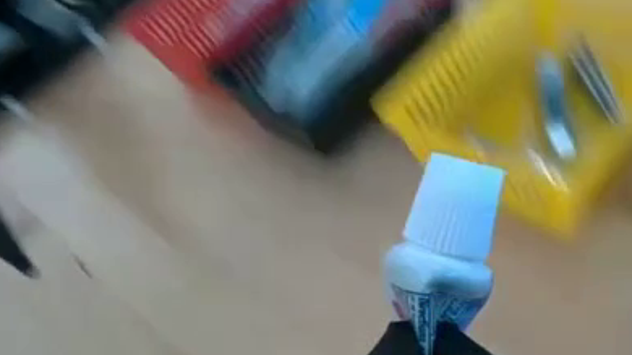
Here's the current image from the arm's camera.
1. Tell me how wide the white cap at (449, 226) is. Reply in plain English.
Something like 1.7cm.
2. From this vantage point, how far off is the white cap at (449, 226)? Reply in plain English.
Close to 10.7cm.
